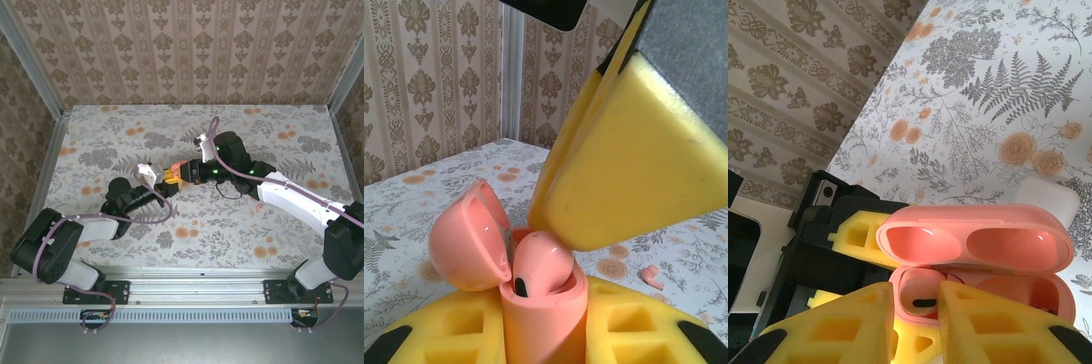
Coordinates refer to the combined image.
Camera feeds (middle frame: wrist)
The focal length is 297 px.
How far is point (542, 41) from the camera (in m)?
0.753
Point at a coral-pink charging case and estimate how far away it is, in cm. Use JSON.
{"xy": [544, 314], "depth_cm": 6.4}
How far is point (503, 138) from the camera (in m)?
0.844
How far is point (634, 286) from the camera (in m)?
0.358
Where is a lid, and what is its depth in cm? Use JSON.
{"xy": [467, 238], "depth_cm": 6.6}
